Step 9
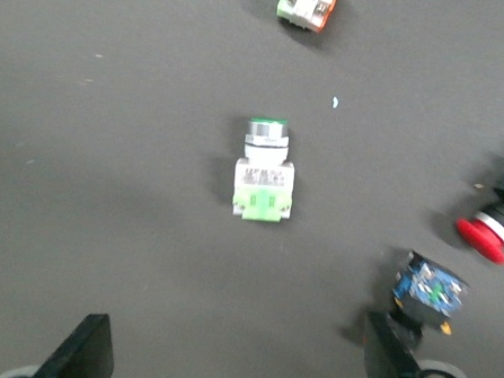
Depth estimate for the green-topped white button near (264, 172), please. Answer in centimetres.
26.8 cm
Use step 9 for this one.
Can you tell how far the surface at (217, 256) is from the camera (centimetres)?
31.2 cm
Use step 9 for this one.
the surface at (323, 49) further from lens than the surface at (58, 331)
nope
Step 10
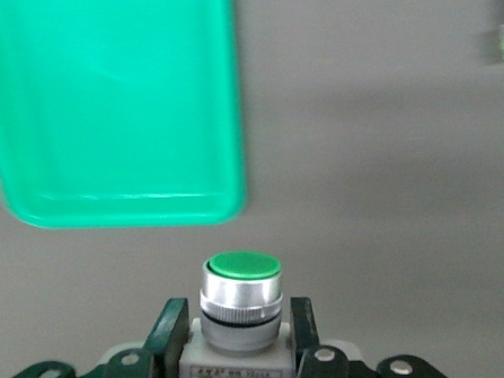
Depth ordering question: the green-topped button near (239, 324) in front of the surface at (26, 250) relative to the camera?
yep
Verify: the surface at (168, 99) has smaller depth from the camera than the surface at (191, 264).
yep
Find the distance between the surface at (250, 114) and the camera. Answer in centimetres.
46.7 cm
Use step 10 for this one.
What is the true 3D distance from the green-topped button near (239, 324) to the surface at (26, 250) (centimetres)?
50.1 cm
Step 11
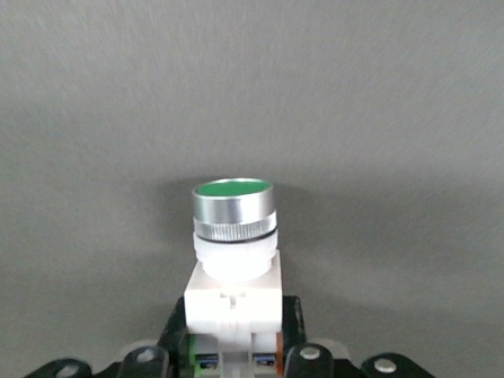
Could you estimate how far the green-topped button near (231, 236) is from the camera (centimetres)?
14.1 cm
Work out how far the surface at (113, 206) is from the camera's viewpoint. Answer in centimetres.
17.4 cm
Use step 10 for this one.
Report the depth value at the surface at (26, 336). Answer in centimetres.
61.9 cm
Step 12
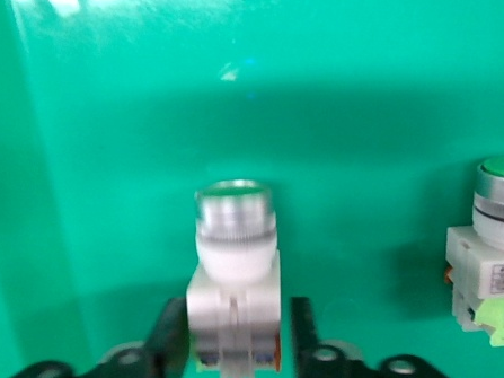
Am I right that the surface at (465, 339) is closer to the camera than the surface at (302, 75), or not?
nope
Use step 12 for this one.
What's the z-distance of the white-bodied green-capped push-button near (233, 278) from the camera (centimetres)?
14.6 cm
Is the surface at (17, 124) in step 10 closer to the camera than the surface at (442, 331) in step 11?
nope
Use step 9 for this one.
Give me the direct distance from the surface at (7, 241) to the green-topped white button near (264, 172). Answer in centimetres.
19.1 cm
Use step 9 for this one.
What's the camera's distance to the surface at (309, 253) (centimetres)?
31.0 cm
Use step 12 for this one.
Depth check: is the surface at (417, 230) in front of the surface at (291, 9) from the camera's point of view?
nope
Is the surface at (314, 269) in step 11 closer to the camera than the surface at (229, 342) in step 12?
nope
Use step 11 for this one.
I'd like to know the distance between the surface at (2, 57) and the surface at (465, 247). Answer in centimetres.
19.4 cm
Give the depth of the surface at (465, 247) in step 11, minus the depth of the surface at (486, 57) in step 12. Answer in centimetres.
2.9 cm
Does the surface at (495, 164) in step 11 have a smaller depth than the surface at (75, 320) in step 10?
yep
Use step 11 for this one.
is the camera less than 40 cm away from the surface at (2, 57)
yep
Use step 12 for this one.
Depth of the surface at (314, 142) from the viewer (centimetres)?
15.8 cm
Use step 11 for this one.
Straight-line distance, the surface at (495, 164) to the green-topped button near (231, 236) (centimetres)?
10.9 cm
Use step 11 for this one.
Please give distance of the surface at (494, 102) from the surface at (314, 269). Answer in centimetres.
9.6 cm
